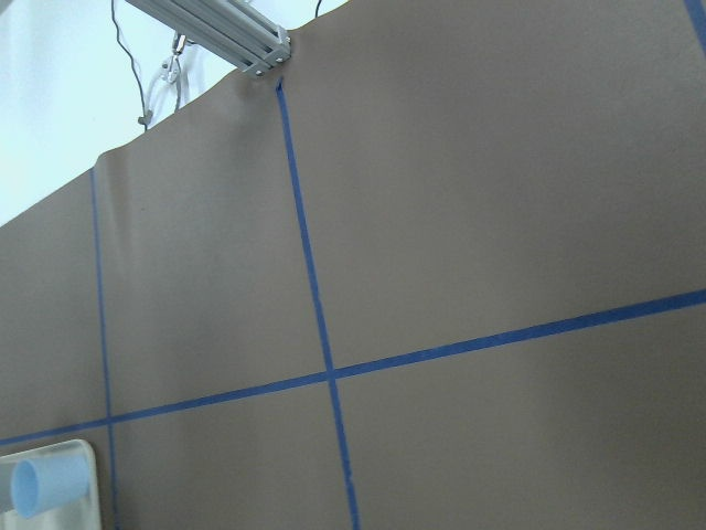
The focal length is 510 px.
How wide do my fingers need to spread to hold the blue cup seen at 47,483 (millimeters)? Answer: 66 mm
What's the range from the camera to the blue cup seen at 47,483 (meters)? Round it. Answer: 0.67 m
